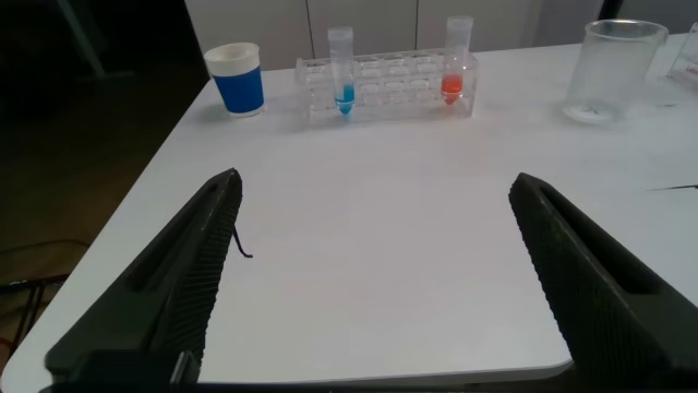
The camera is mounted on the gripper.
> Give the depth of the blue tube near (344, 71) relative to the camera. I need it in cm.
46 cm.
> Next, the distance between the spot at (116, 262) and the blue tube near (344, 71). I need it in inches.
13 in.
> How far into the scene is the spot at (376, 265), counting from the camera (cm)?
31 cm.
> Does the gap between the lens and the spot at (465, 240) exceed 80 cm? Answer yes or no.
No.
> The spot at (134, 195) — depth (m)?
0.41 m.
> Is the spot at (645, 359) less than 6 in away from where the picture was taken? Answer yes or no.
Yes.
